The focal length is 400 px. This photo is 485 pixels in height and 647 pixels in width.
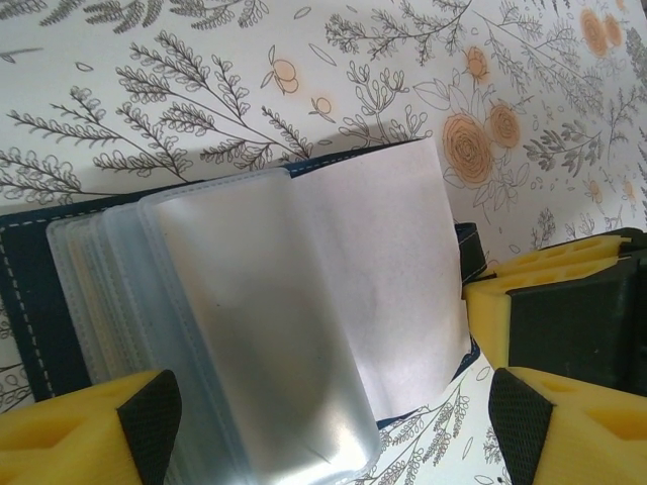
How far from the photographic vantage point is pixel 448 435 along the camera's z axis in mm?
171

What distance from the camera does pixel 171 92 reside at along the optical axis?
129 mm

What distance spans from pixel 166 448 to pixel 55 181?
7.7 centimetres

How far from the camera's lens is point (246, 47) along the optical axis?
146 mm

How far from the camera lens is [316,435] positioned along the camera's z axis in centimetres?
11.1

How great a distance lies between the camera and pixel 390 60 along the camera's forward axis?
18.6cm

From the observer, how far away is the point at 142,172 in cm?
12.0

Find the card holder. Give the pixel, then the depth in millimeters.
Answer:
(25, 303), 99 millimeters

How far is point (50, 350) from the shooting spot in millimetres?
101

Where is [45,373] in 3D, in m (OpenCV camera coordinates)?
(-0.072, 0.034, 0.100)

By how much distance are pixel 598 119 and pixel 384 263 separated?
26.6cm

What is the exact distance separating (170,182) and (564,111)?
0.270 m

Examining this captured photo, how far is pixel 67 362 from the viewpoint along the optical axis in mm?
103

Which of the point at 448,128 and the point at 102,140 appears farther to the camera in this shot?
the point at 448,128

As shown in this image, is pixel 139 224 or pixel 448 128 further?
pixel 448 128

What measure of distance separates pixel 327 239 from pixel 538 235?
15.8 cm

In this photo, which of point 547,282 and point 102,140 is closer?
point 102,140

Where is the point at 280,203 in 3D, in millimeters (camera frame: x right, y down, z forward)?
(-13, -11, 113)

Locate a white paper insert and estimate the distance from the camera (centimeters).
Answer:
[394, 273], 14.4 centimeters
